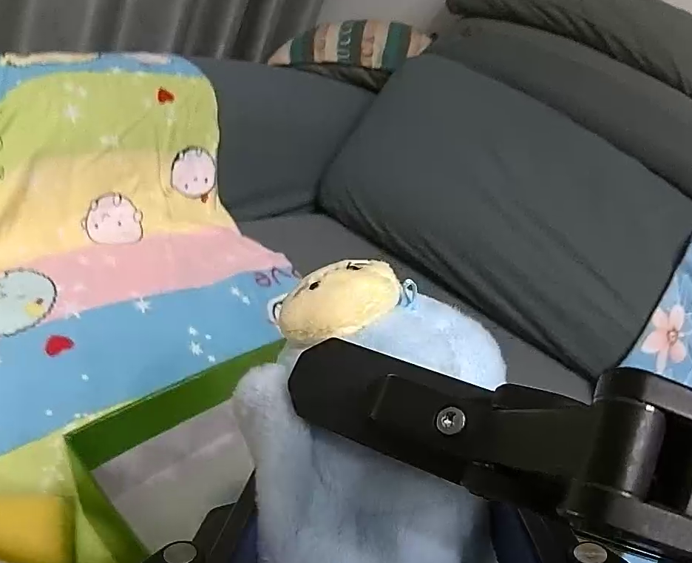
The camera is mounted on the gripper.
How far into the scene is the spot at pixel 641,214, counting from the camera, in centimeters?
The distance from the camera to the spot at pixel 641,214 is 57.0 cm.
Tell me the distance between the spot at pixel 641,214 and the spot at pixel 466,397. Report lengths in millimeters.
The spot at pixel 641,214 and the spot at pixel 466,397 sit about 655 mm from each other.
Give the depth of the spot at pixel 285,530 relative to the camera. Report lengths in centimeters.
Looking through the camera, the spot at pixel 285,530 is about 8.7 cm away.
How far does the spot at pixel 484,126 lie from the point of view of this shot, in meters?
The spot at pixel 484,126 appears at a camera distance of 0.686 m.
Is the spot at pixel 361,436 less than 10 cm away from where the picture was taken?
yes
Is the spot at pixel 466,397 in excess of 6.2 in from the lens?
no
